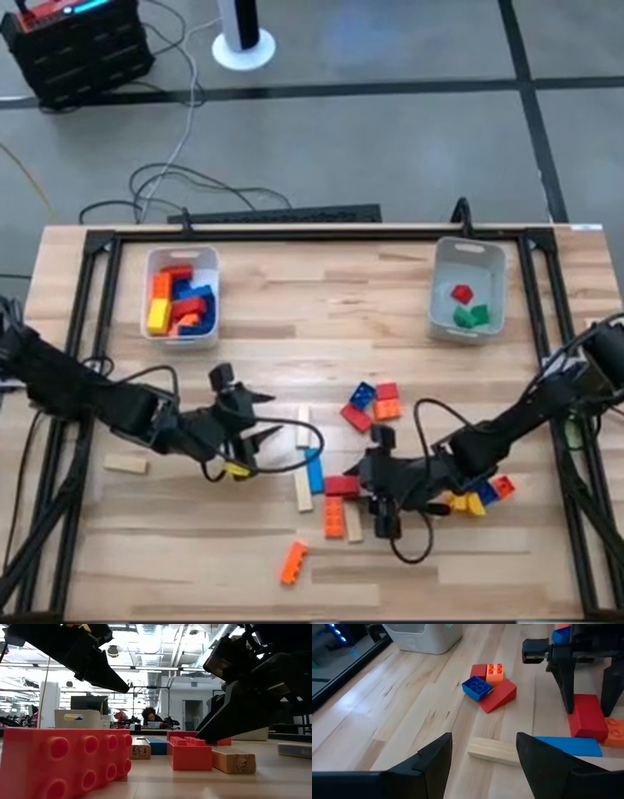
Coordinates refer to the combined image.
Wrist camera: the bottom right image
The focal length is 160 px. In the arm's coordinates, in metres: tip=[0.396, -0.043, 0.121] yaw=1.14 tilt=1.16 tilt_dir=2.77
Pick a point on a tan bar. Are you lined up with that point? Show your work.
Tan bar: at (492, 751)
Spot straight below the gripper: (490, 795)
Offset right in the picture: about 0.008 m
Offset up in the picture: about 0.045 m
Picture right, in the arm's axes = (cos(yaw), sin(yaw)) = (cos(1.14), sin(1.14)) = (0.418, 0.909)
Picture up, in the arm's axes = (-sin(yaw), cos(yaw)) = (-0.909, 0.418)
Move = offset right * picture right + offset up * picture up = 0.008 * (0.418, 0.909) + 0.045 * (-0.909, 0.418) = (-0.038, 0.026) m
Goal = tip + move = (0.396, -0.043) + (-0.038, 0.026) = (0.358, -0.017) m
Distance to move = sqrt((-0.038)^2 + 0.026^2) = 0.046 m
Lined up (within 0.02 m)? 0.046 >= 0.02, so no
